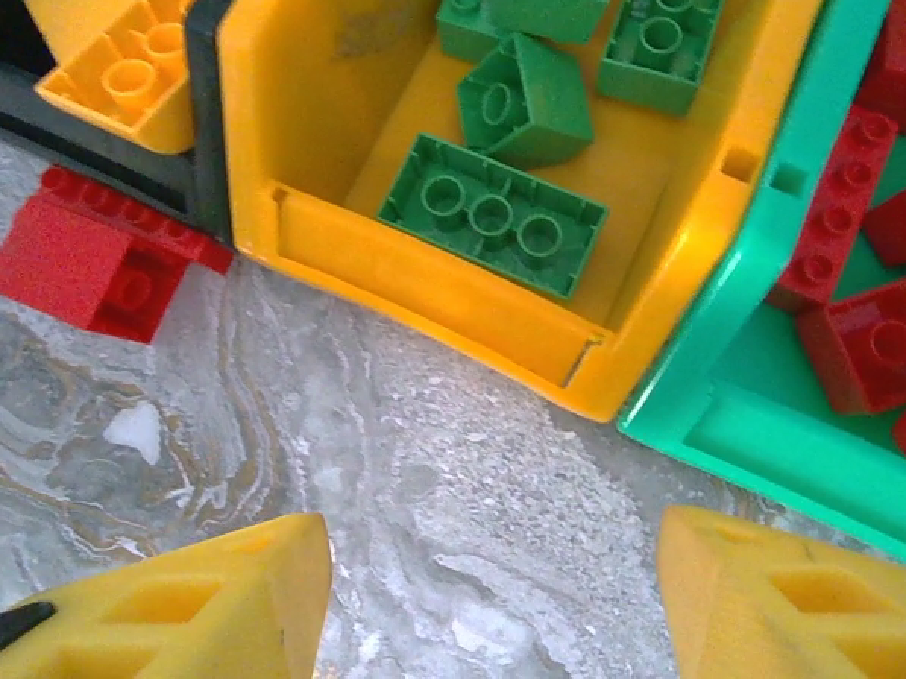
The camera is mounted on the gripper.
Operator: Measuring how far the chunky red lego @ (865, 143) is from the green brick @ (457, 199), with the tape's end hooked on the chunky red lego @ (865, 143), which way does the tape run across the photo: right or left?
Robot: Left.
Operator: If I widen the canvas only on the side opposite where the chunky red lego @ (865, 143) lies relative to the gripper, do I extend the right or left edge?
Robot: Left.
